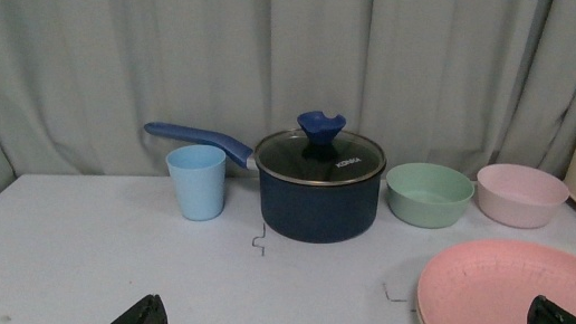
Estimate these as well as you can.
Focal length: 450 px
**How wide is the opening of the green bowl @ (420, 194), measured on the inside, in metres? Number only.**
0.108

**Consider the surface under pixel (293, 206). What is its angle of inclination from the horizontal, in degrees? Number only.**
84

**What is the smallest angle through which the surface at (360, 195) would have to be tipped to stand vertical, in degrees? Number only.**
6

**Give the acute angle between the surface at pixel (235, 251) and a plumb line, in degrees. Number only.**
90

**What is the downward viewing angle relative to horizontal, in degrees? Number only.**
25

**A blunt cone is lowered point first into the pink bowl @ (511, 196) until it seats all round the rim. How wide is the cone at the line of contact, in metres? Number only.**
0.109

